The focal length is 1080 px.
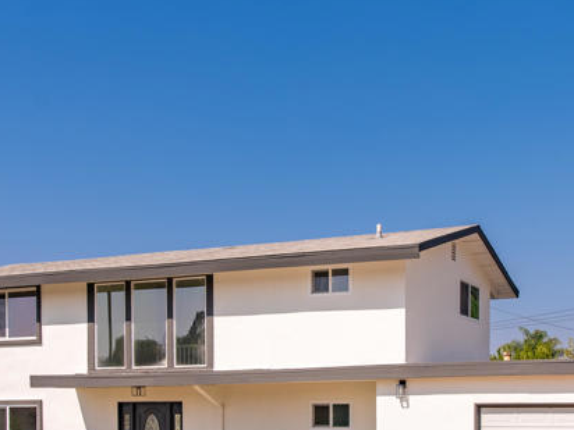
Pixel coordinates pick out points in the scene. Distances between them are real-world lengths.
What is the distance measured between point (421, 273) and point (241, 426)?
482 centimetres

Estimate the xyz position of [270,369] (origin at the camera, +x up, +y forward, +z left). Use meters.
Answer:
(-3.03, 20.92, 0.31)

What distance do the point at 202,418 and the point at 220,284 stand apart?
2818mm

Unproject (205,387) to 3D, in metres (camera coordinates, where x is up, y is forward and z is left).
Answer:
(-3.57, 22.11, 1.68)

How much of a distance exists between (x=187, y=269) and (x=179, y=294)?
1.02m

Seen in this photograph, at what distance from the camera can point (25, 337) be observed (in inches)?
959

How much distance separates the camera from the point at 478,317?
2535 cm

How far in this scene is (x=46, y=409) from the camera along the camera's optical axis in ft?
78.6

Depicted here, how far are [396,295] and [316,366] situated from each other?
7.21 ft

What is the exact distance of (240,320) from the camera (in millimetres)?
22106

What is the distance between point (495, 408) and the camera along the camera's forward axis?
59.8 ft

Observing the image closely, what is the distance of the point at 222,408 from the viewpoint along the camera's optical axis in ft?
72.6

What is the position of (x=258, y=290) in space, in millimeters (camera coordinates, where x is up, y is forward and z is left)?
(-1548, 22000, 584)

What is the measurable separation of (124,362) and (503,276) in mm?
9561

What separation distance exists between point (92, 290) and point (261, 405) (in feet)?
15.6

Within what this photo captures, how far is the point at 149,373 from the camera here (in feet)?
71.8

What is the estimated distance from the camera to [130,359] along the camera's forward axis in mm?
23043

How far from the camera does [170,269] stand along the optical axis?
22389 millimetres
